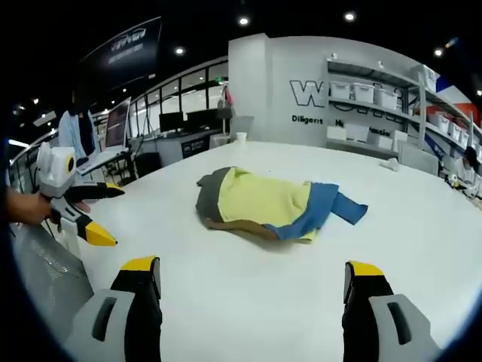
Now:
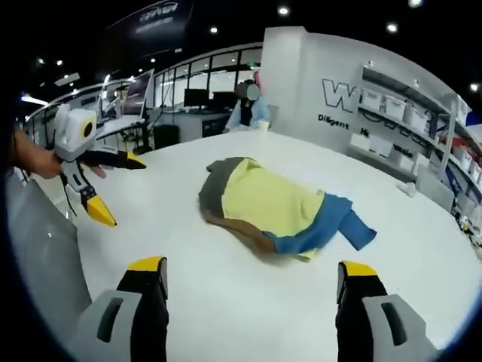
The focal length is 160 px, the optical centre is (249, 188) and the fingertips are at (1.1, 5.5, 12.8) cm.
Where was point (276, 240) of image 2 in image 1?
[276, 230]
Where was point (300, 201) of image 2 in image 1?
[291, 194]
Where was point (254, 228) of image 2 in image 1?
[254, 223]
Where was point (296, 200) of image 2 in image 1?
[286, 194]
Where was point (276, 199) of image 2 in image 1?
[267, 197]
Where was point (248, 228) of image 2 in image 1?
[249, 225]
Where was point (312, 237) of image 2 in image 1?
[309, 221]
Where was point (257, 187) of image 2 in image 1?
[248, 190]
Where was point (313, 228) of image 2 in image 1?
[307, 213]
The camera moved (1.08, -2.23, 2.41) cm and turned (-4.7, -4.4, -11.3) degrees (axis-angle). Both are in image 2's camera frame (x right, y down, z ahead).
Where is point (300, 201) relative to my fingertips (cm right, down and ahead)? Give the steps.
In image 1: (291, 194)
Lens distortion: small
Without the rotation = (291, 194) rotated by (4.7, 4.4, 11.3) degrees = (304, 190)
Parallax in y = 190 − 201 = -11 px
Pixels from centre = 190 − 188 = 2 px
Depth = (focal length × move down − pixels from centre × move ahead) ÷ parallax = (160 × (-2.23) − 2 × 2.41) ÷ (-11) = (-356.8 − 4.82) ÷ (-11) = -361.62 ÷ (-11) = 32.9 cm
Right of the camera ≈ 11.0 cm
Down from the camera ≈ 2.8 cm
Offset = (right, down, depth) − fingertips = (11.0, 2.8, 32.9) − (1.1, 5.5, 12.8) = (9.9, -2.7, 20.1) cm
Between the fingers? no
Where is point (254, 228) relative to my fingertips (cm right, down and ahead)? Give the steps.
In image 1: (254, 223)
Lens distortion: small
Without the rotation = (254, 223) rotated by (4.7, 4.4, 11.3) degrees = (260, 211)
Parallax in y = 211 − 228 = -17 px
Pixels from centre = 211 − 188 = 23 px
Depth = (focal length × move down − pixels from centre × move ahead) ÷ parallax = (160 × (-2.23) − 23 × 2.41) ÷ (-17) = (-356.8 − 55.43) ÷ (-17) = -412.23 ÷ (-17) = 24.2 cm
Right of the camera = (x − centre x) × depth ÷ focal length = (254 − 249) × 24.2 ÷ 160 = 0.8 cm
Down from the camera = (y − centre y) × depth ÷ focal length = (228 − 188) × 24.2 ÷ 160 = 6.0 cm
Offset = (right, down, depth) − fingertips = (0.8, 6.0, 24.2) − (1.1, 5.5, 12.8) = (-0.3, 0.5, 11.4) cm
Between the fingers? no
